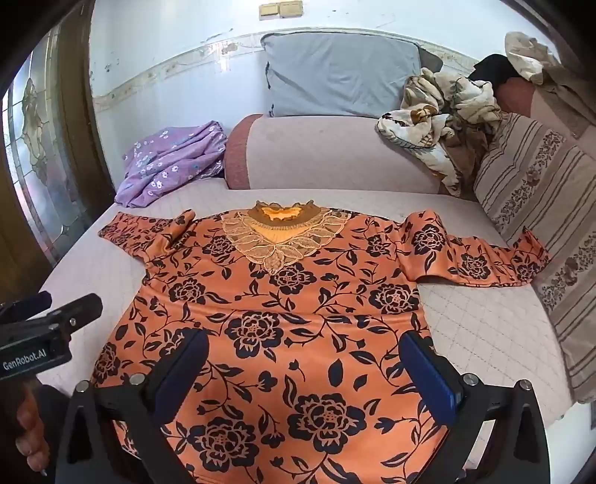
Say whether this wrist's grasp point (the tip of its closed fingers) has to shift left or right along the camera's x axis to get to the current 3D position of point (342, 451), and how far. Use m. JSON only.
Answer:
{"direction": "right", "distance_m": 0.040}

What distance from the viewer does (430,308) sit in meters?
0.327

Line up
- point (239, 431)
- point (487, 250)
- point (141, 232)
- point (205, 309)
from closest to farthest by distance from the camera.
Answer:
1. point (239, 431)
2. point (205, 309)
3. point (487, 250)
4. point (141, 232)

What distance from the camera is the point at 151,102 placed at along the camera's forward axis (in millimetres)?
716

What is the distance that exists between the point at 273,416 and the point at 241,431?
4.2 centimetres

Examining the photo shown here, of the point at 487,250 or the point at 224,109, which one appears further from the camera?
the point at 224,109

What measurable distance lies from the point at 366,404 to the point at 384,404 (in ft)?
0.070

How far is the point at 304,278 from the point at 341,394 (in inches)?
7.44

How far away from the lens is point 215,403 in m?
0.218

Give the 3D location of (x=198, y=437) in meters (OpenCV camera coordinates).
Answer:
(-0.119, 0.200, 0.182)

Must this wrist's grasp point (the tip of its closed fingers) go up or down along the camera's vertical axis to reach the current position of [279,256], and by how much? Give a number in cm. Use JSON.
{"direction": "up", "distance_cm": 4.3}

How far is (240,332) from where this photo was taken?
293 mm

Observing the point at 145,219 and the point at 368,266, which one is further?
the point at 145,219

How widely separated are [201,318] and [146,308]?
0.116 meters

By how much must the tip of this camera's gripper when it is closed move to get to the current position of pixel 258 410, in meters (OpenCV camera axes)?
(-0.052, 0.132, 0.088)

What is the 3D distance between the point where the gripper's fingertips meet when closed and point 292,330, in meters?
0.177

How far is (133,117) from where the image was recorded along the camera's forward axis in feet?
2.450

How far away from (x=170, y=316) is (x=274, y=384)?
7.59 inches

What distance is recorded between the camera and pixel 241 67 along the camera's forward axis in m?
0.663

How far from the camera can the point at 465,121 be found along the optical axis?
0.496 metres

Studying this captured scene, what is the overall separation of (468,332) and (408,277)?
0.469ft

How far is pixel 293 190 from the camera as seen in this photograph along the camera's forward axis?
665 mm

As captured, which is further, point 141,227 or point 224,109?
point 224,109

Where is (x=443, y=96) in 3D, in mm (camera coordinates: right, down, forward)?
(469, -551, 520)

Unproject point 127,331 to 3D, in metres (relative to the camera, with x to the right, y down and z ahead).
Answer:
(-0.282, 0.114, 0.278)

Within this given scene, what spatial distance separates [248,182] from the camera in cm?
72.4

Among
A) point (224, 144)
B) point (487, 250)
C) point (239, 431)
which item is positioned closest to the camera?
point (239, 431)
